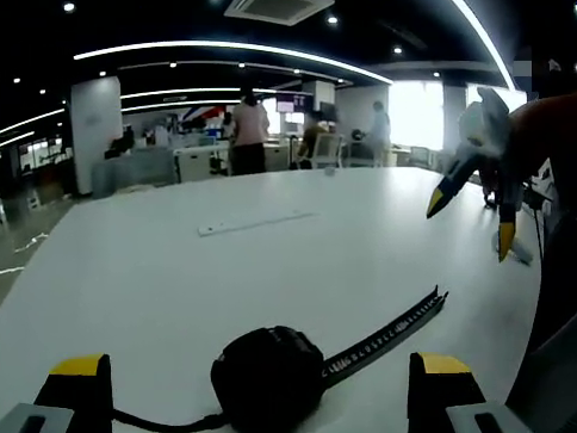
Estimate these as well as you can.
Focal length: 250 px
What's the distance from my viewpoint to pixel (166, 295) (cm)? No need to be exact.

About 32 cm

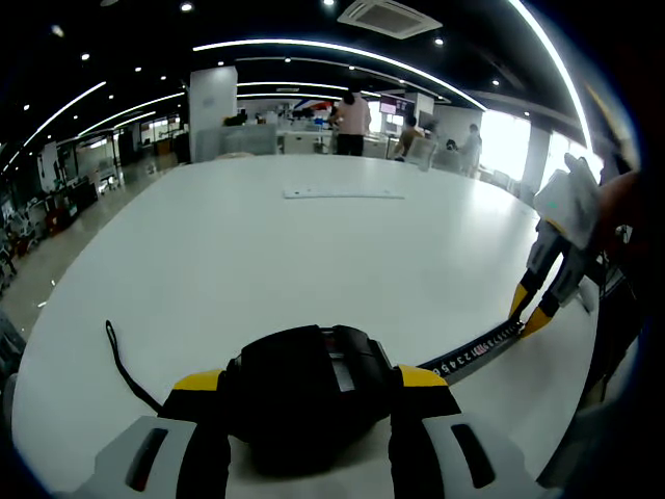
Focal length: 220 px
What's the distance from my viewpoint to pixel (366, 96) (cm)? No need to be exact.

About 463 cm

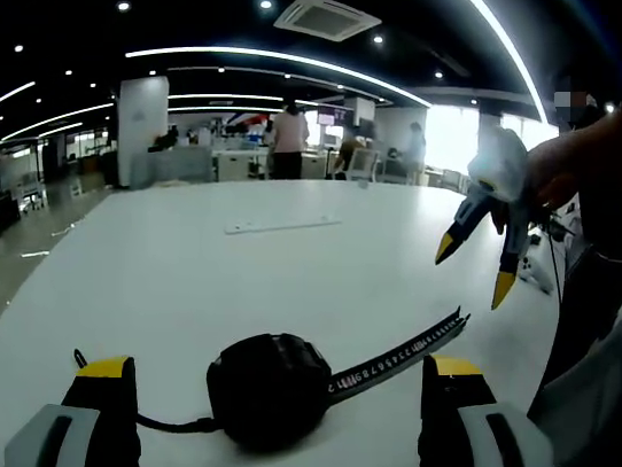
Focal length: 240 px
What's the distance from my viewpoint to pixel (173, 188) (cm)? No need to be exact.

About 90 cm

